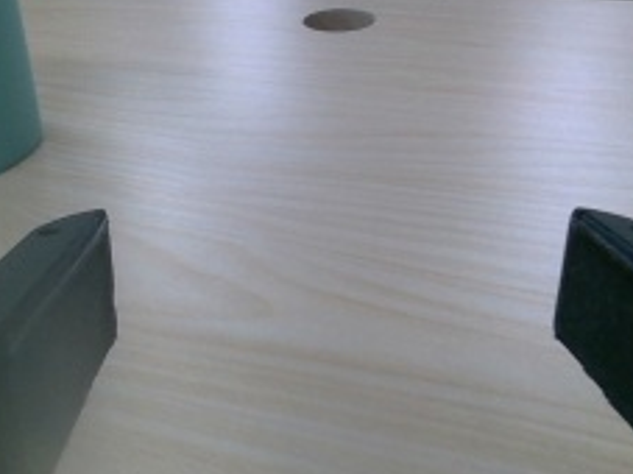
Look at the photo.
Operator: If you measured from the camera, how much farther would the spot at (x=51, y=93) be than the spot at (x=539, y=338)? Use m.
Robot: 0.148 metres.
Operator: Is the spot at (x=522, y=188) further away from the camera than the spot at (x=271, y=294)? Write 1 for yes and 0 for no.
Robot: 1
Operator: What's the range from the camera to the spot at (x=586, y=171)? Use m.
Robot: 0.250 metres.
